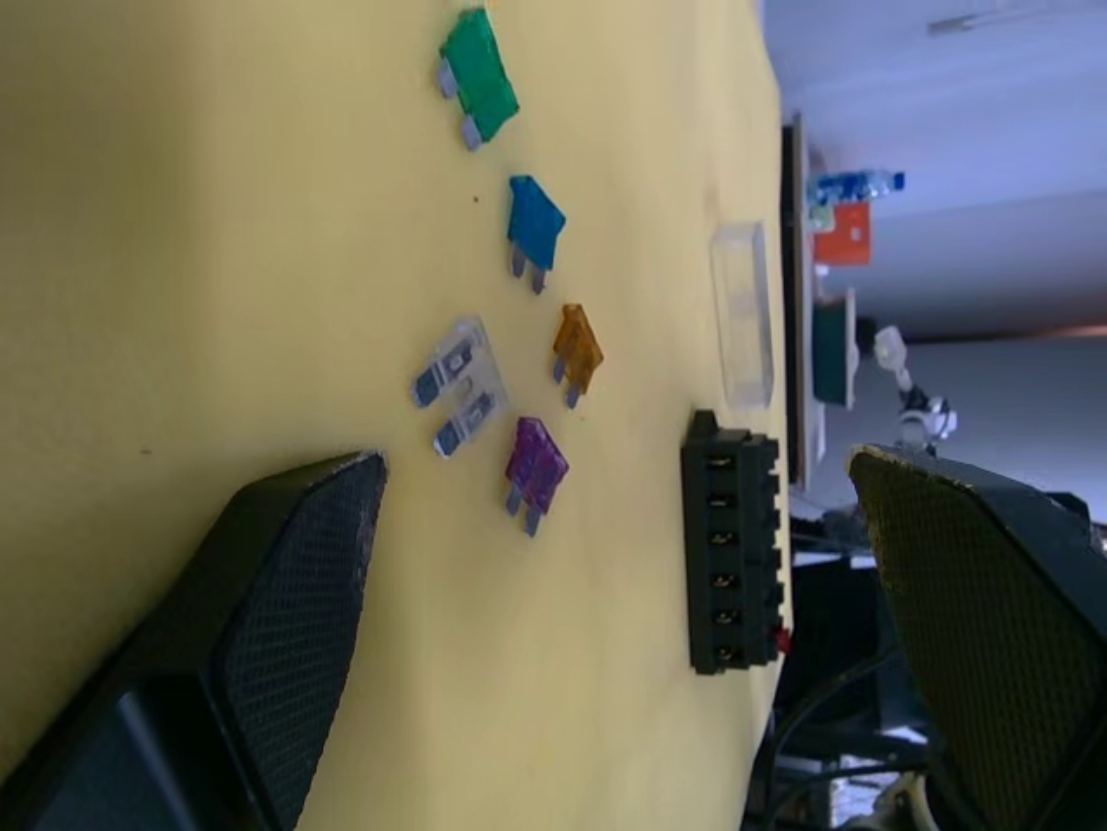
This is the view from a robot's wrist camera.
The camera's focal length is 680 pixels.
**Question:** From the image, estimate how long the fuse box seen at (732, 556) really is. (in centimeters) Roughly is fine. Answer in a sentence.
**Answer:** Judging from the image, the fuse box seen at (732, 556) is about 10 centimeters long.

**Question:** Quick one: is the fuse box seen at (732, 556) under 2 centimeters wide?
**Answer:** no

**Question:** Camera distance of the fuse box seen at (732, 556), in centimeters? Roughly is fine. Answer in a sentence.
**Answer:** In camera coordinates, the fuse box seen at (732, 556) has a depth of 26 centimeters.

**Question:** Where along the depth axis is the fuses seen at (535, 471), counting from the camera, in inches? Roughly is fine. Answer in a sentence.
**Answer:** Along the camera's viewing axis, the fuses seen at (535, 471) is 5 inches out.

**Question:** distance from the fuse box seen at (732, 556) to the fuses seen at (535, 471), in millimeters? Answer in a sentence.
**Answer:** As the crow flies, the fuse box seen at (732, 556) to the fuses seen at (535, 471) is 151 millimeters.

